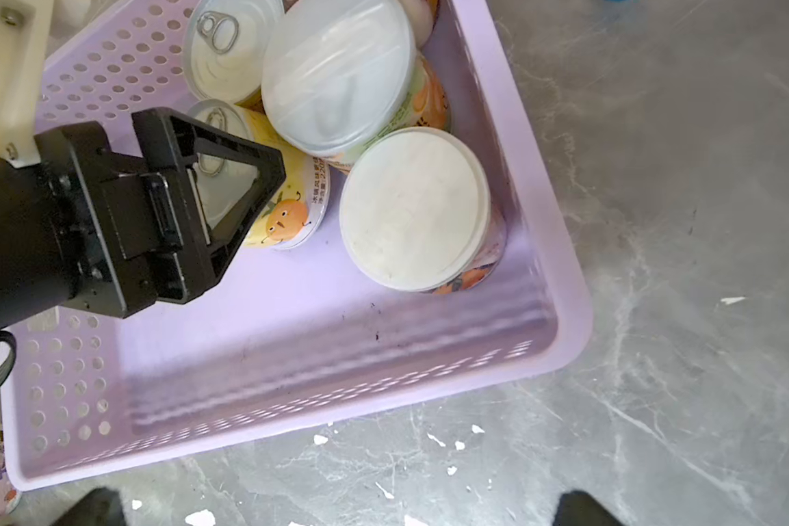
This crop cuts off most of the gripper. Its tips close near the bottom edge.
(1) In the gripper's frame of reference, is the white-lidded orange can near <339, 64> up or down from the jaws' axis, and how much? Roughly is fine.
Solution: 6 cm up
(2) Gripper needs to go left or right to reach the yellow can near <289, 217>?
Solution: Left
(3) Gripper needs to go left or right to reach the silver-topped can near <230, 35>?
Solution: Left
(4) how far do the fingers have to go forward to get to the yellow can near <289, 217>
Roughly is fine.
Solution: 18 cm
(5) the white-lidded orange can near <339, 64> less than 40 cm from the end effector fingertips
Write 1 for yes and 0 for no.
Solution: 1
